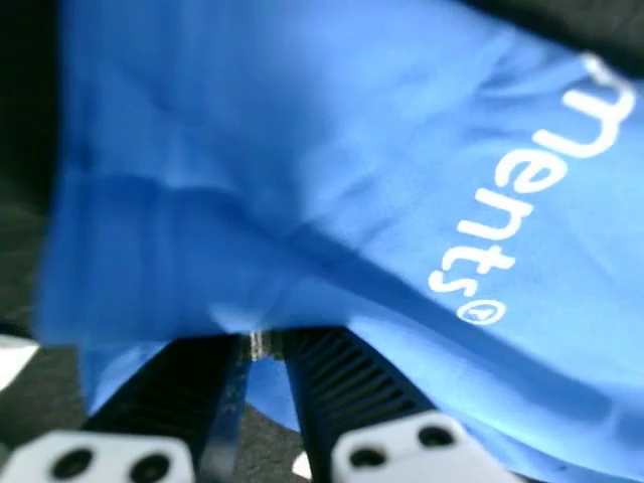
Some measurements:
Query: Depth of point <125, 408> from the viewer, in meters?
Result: 0.084 meters
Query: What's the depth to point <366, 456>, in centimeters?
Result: 7.6 centimeters
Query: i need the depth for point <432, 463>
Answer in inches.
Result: 2.9 inches
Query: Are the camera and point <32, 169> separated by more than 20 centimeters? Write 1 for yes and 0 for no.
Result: 0
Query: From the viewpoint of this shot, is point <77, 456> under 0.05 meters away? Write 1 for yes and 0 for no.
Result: 0
